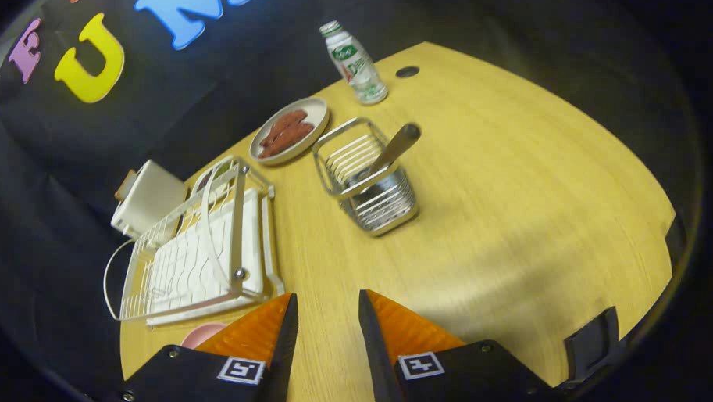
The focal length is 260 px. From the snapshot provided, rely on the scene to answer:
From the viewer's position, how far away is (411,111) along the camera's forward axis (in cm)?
39.1

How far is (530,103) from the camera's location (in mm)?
286

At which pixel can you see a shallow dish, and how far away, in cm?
(290, 130), 50.4 cm

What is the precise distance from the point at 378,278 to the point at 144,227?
54.8 centimetres

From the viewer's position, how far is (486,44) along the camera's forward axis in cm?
56.7

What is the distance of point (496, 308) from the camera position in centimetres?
18.8

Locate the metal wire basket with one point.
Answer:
(371,181)

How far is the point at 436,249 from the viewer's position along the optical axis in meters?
0.25

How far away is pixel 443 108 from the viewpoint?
363mm

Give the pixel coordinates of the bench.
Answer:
[523,217]

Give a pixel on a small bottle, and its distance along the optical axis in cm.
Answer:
(354, 63), 36.5 cm

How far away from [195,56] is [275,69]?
23.0 cm

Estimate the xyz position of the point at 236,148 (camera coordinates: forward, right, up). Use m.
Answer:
(0.645, -0.333, 0.167)

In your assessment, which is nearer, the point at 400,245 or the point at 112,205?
the point at 400,245

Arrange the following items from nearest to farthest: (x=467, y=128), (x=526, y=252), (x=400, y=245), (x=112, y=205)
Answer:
(x=526, y=252) < (x=400, y=245) < (x=467, y=128) < (x=112, y=205)

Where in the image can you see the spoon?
(390,155)

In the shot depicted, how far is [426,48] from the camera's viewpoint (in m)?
0.51

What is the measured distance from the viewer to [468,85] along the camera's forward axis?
36.6cm

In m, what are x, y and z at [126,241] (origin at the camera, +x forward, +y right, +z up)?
(0.784, -1.016, -0.220)

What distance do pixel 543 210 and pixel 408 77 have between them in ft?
1.29

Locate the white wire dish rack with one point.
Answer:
(199, 251)

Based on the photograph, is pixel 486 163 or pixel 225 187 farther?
pixel 225 187
